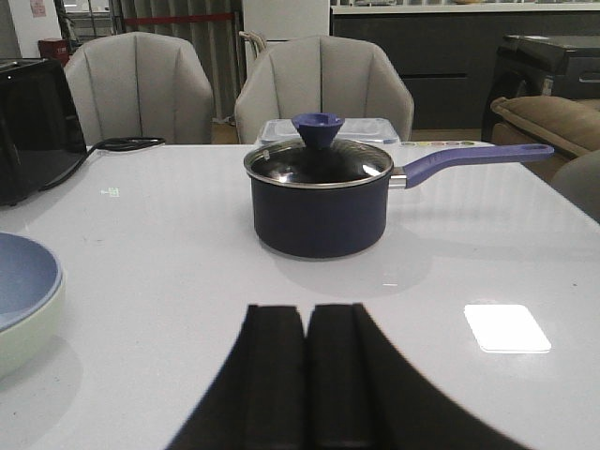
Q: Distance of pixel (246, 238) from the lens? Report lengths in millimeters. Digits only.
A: 560
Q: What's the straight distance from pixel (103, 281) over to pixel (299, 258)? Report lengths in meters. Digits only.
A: 0.206
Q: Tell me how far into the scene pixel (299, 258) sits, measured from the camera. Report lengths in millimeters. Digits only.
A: 514
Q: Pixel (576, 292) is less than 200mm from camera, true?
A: Nope.
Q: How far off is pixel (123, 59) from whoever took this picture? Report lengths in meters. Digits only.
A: 1.503
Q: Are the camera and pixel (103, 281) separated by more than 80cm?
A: Nope.
